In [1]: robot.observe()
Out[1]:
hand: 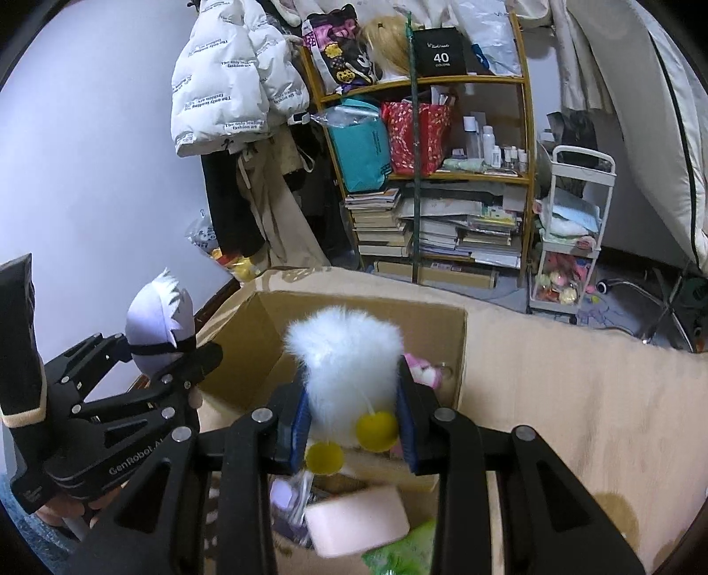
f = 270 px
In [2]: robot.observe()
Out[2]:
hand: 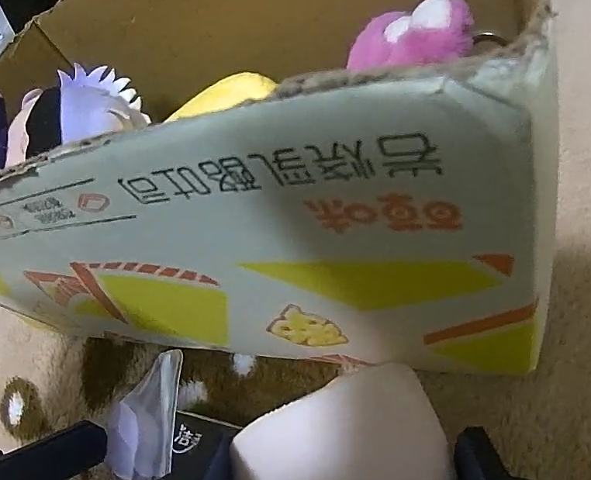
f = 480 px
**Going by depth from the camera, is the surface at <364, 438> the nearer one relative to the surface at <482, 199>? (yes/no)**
No.

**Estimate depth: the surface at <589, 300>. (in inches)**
5.3 in.

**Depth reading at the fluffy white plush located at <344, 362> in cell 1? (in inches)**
3.9 in.

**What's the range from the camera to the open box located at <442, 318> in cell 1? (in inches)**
9.5 in.

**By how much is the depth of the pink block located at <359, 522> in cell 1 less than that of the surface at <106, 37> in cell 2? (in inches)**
2.8 in.

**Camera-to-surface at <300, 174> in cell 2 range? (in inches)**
2.8 in.

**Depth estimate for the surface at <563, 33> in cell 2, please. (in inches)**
8.0 in.

